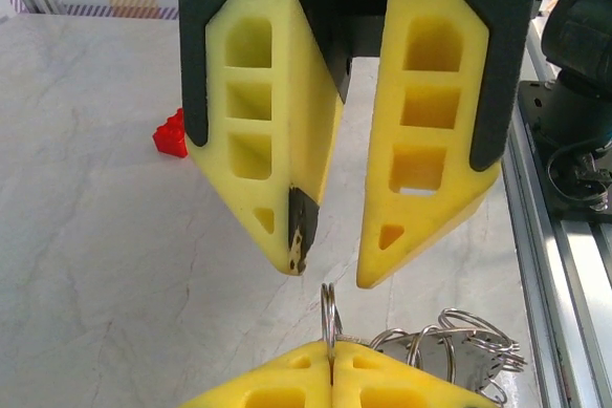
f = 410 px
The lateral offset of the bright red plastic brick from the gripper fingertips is 151 millimeters left.
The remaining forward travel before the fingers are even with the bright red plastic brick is 311 millimeters.
